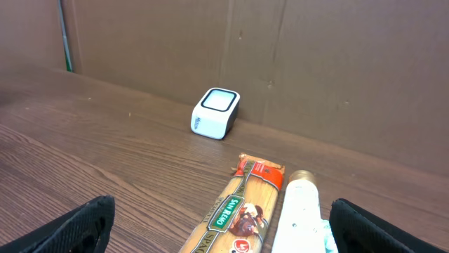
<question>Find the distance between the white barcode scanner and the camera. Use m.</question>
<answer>It's 0.53 m away.</answer>
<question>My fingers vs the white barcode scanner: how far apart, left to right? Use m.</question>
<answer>Maybe 0.02 m to the left.</answer>
